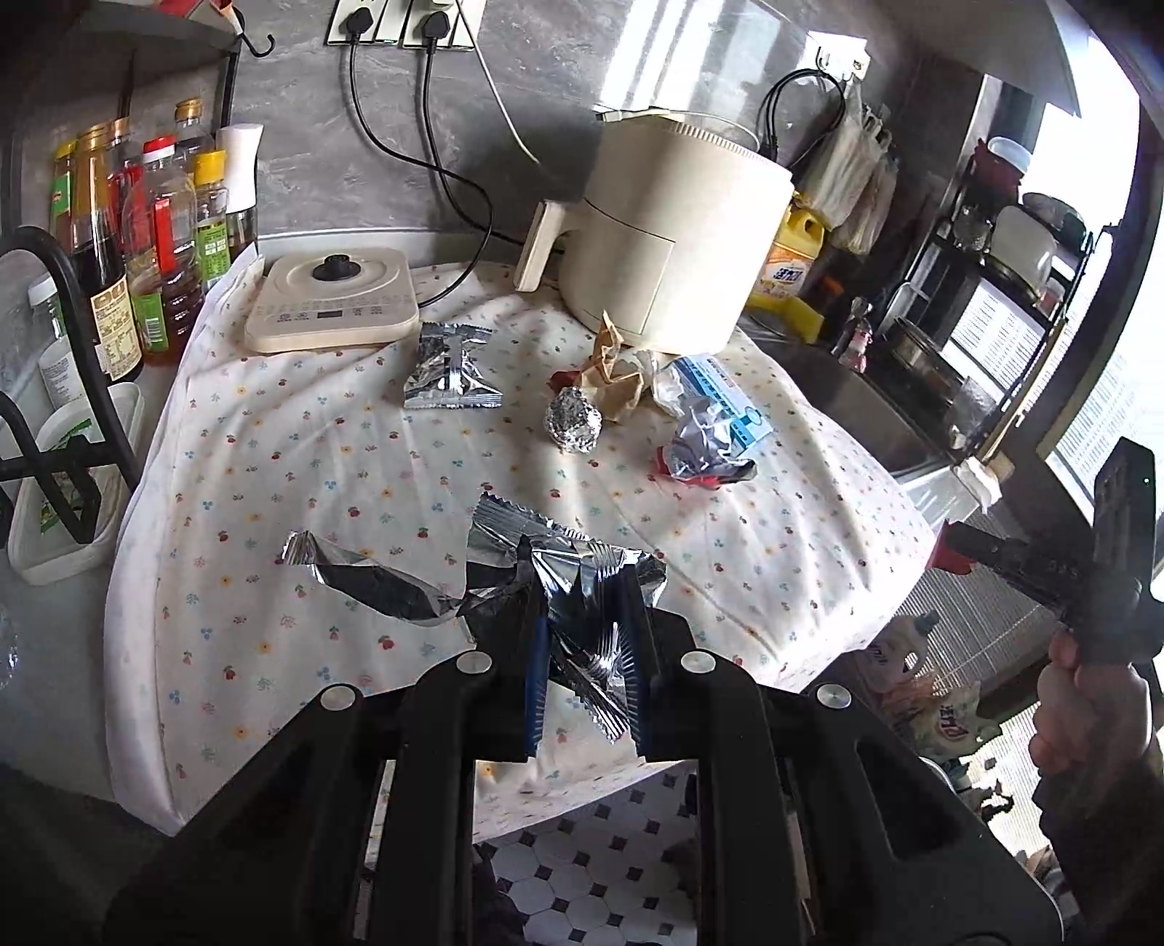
(1) If a cover slid in from the right edge of the image, would the flat cream cooker be hidden before or after the crumpled silver foil wrapper?
Solution: after
(2) Which of the silver packet located at [452, 368] or the crumpled silver foil wrapper would a ball rolled straight from the camera at constant speed hit first, if aimed at each in turn?
Solution: the crumpled silver foil wrapper
(3) A vertical line starts at the photo's centre and slides sideways. To cross the flowered cloth located at [292, 452] before reaching a side edge, which way should it slide, left or right?
Solution: left
(4) From the camera's view, does putting your hand on the right side of the foil ball and pushing move the foil ball toward the flat cream cooker?
Solution: yes
(5) Compared with the silver packet located at [452, 368], does the crumpled silver foil wrapper have more room between it and the photo's top edge?
Solution: yes
(6) With 12 o'clock as straight ahead, which is closer to the direction of the flowered cloth located at [292, 452] for a viewer at the camera looking where it looks: 9 o'clock or 3 o'clock?
Solution: 9 o'clock
